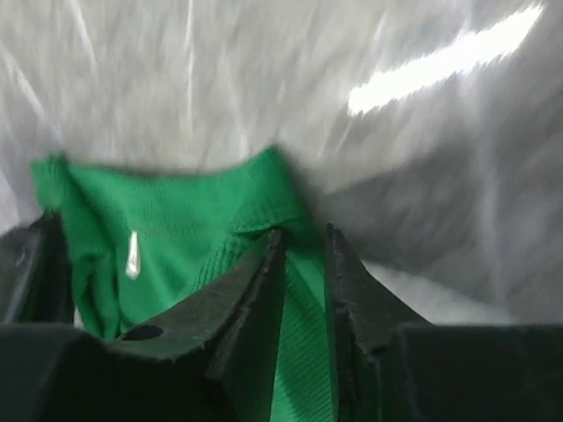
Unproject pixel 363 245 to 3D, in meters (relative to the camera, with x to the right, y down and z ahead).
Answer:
(0.024, 0.010, 0.145)

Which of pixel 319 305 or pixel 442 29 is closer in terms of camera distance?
pixel 442 29

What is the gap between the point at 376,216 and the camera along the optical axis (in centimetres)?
13.7

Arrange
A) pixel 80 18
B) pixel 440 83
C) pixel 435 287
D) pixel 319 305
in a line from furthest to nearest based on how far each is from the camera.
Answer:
1. pixel 80 18
2. pixel 319 305
3. pixel 435 287
4. pixel 440 83

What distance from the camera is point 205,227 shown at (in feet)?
0.618

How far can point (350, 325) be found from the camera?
3.14 inches

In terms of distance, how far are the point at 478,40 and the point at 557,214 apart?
0.132 ft

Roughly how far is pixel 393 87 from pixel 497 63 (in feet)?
0.083

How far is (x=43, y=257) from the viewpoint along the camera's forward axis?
0.245 meters

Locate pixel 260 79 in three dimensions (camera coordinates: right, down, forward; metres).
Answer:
(-0.006, -0.037, 0.143)

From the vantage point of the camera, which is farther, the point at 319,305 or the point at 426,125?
the point at 319,305

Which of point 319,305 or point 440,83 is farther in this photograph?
point 319,305

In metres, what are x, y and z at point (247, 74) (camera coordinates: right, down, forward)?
(-0.010, -0.040, 0.145)

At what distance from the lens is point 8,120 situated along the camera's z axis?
27.6 centimetres

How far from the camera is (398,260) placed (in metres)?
0.139

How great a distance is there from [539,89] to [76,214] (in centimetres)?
21.2

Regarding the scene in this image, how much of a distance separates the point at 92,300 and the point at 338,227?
175 mm

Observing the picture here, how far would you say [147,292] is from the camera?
236 millimetres

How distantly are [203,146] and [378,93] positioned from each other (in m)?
0.074

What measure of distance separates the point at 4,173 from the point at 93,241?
11.2cm

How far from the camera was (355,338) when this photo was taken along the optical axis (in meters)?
0.072

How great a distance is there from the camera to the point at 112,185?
0.220 meters

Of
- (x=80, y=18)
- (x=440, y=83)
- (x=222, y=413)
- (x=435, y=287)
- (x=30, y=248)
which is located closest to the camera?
(x=222, y=413)
